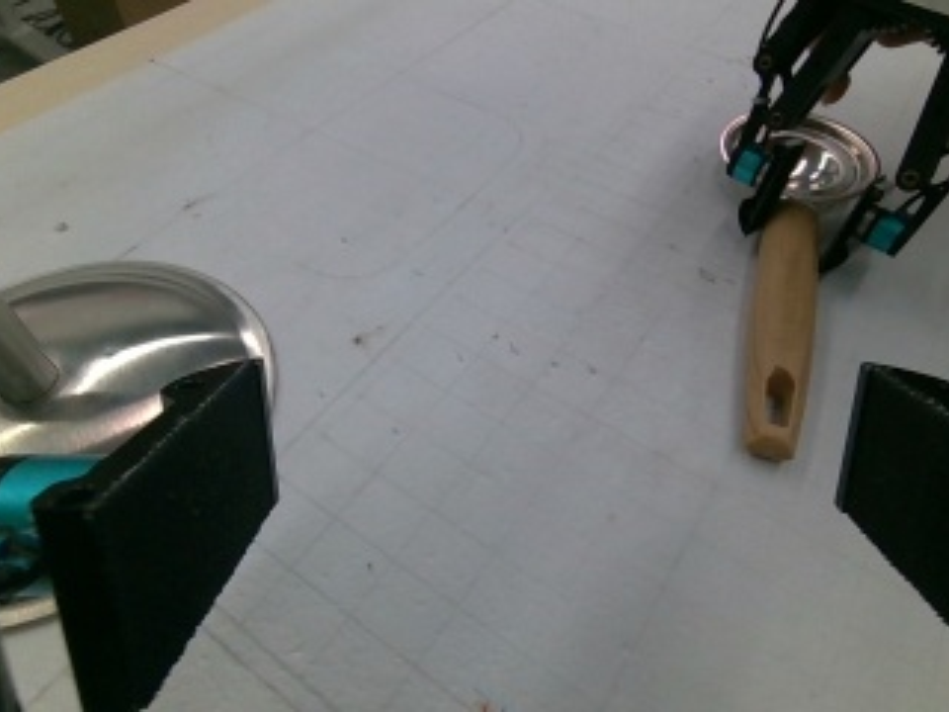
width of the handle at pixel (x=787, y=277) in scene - 21 mm
